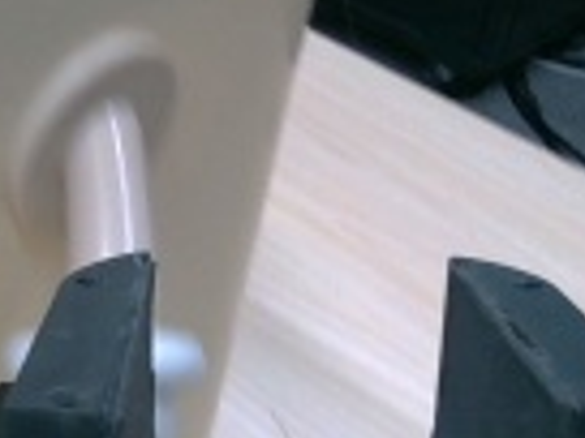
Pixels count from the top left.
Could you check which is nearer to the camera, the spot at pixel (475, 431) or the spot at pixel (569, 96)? the spot at pixel (475, 431)
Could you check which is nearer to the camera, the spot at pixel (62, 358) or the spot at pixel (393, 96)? the spot at pixel (62, 358)
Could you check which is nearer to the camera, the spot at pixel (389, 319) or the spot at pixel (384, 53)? the spot at pixel (389, 319)
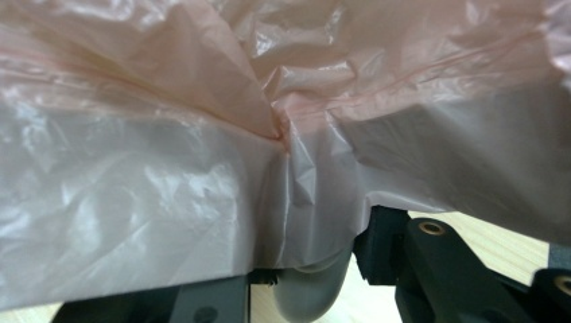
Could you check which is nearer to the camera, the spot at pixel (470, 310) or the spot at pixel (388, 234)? the spot at pixel (470, 310)
